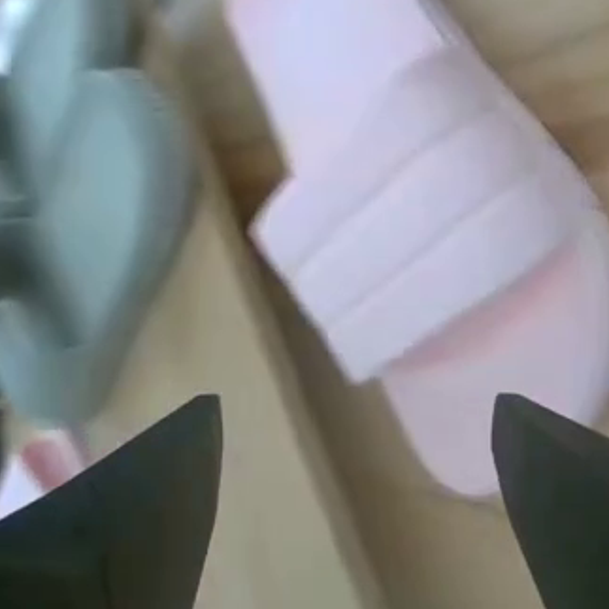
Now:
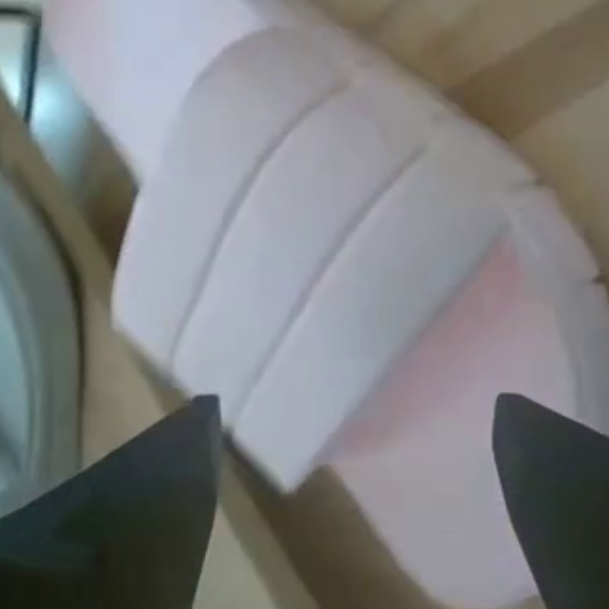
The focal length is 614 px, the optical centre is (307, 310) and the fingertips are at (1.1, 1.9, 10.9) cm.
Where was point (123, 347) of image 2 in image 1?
[229, 252]
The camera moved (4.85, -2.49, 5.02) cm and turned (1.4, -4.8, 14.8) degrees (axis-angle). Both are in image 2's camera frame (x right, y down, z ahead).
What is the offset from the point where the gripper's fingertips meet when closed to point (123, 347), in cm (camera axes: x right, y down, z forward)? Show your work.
Same point in image 1: (229, 252)
Lens distortion: small
Without the rotation = (229, 252) rotated by (-1.4, 4.8, -14.8) degrees = (270, 282)
Shift in x = 270 − 123 = 147 px
Pixels from centre = 270 − 307 = -37 px
Depth = (focal length × move right − pixels from centre × move ahead) / shift = (614 × 4.85 − (-37) × 5.02) / 147 = (2977.9 − (-185.74)) / 147 = 3163.64 / 147 = 21.5 cm
Right of the camera = (x − centre x) × depth / focal length = (123 − 307) × 21.5 / 614 = -6.4 cm
Down from the camera = (y − centre y) × depth / focal length = (347 − 310) × 21.5 / 614 = 1.3 cm
Offset = (right, down, depth) − fingertips = (-6.4, 1.3, 21.5) − (1.1, 1.9, 10.9) = (-7.5, -0.6, 10.6) cm
Between the fingers? no
